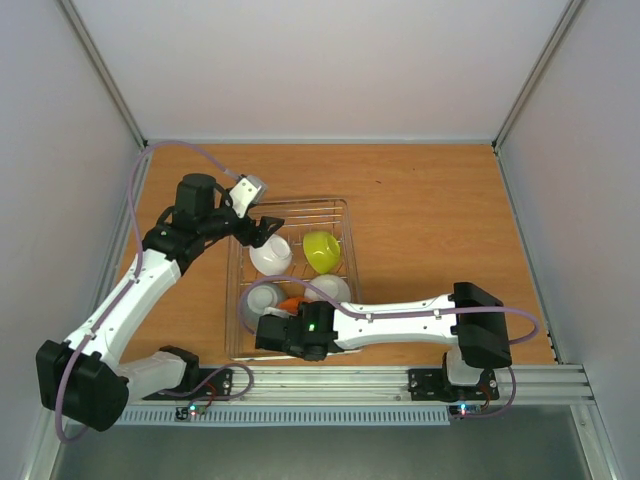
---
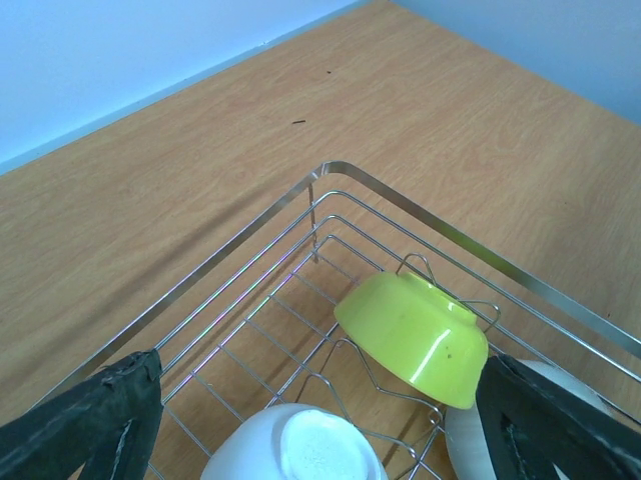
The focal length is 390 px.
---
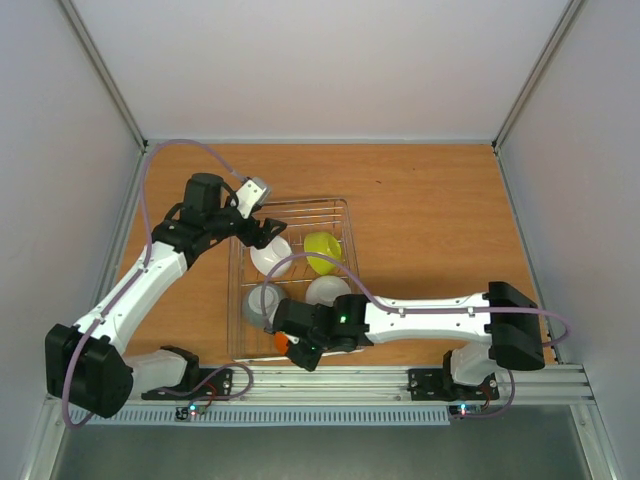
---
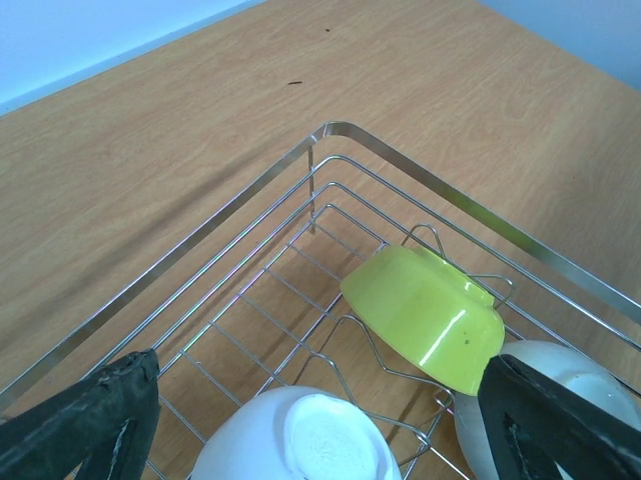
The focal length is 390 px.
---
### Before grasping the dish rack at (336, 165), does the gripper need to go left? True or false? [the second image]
false

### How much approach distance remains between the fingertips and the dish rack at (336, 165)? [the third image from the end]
24.4 cm

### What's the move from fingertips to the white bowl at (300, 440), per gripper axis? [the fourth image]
0.9 cm left, 9.5 cm down and 5.2 cm forward

